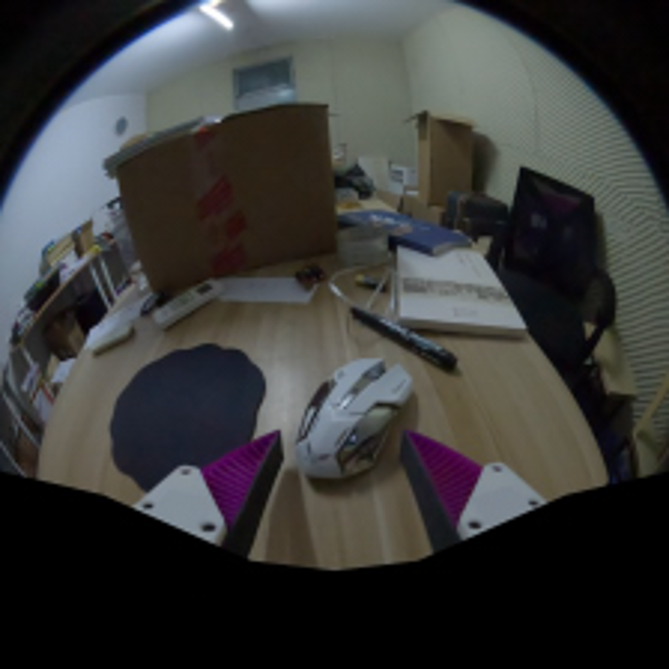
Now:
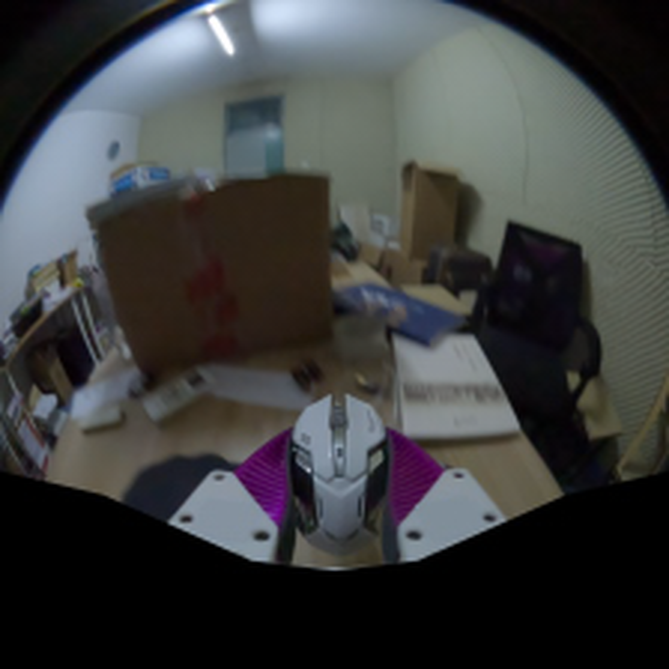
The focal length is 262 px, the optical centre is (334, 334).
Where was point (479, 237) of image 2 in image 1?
[496, 186]
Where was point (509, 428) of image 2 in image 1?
[514, 326]
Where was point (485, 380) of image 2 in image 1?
[489, 285]
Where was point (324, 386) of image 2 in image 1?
[325, 284]
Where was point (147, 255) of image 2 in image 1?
[162, 182]
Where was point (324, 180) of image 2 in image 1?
[322, 106]
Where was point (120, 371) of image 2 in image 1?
[135, 299]
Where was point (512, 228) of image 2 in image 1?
[524, 173]
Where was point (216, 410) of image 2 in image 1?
[221, 310]
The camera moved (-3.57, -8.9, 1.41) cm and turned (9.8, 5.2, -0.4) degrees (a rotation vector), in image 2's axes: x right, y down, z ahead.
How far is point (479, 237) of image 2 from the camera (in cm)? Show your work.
In image 1: (496, 186)
Lens distortion: too large to triangulate
Depth by eye: about 172.8 cm
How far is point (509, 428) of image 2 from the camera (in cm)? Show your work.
In image 1: (514, 326)
Lens distortion: too large to triangulate
Depth by eye: about 27.8 cm
